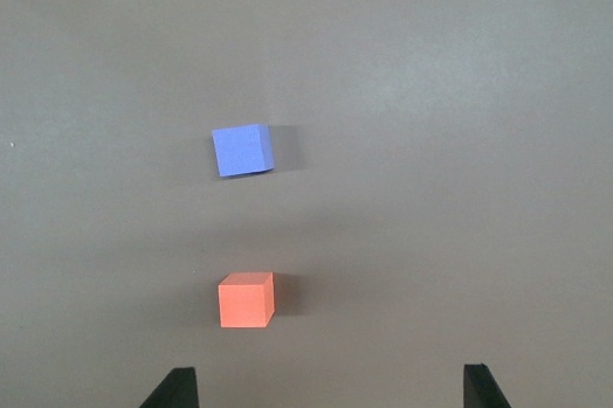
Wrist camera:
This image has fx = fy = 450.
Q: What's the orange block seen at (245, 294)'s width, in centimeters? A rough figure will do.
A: roughly 7 cm
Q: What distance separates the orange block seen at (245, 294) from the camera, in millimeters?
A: roughly 611 mm
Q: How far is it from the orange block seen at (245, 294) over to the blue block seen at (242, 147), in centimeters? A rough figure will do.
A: roughly 20 cm
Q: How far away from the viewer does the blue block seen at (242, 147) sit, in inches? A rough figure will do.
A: roughly 23 in
